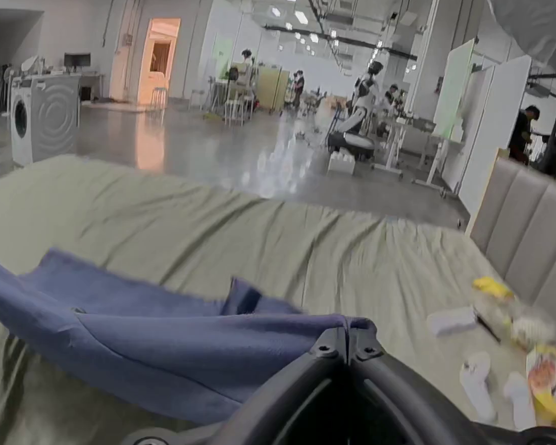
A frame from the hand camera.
[INFO] pixel (322, 130) distance from lens: 19.2 feet
[INFO] measured depth of pixel (170, 119): 17.2 feet
[INFO] pixel (432, 156) depth value: 15.7 feet
[INFO] estimated depth of pixel (336, 176): 10.9 feet
